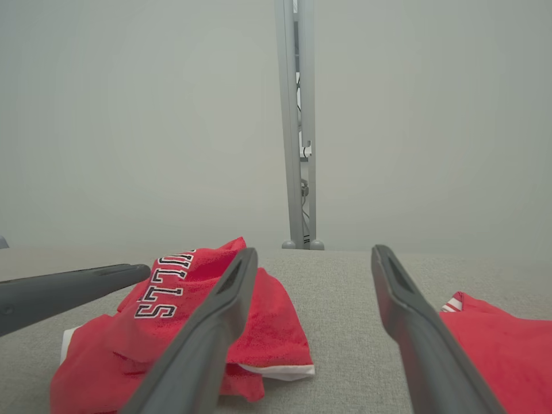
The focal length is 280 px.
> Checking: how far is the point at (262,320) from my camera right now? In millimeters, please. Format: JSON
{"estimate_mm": 218}
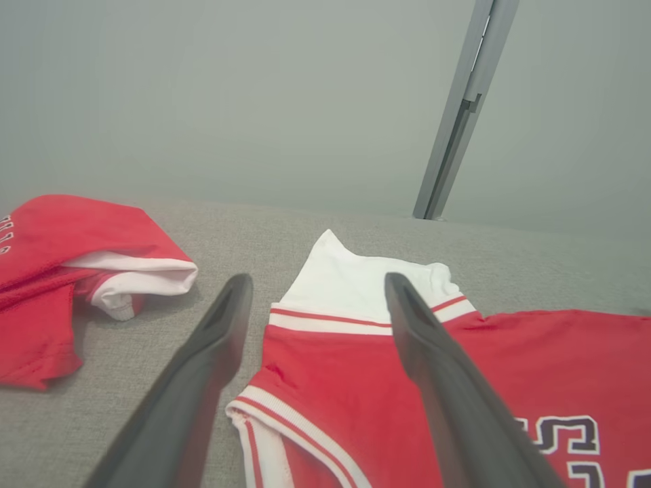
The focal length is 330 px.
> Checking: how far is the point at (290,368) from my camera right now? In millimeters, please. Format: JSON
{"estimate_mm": 207}
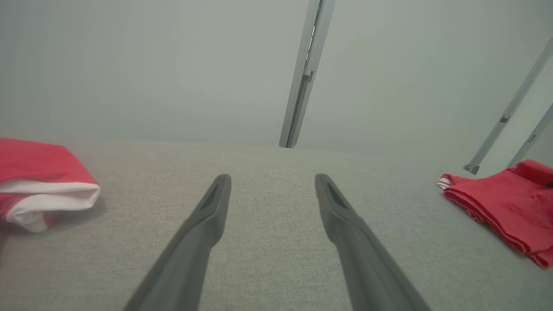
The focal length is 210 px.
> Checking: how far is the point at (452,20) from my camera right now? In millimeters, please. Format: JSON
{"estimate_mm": 678}
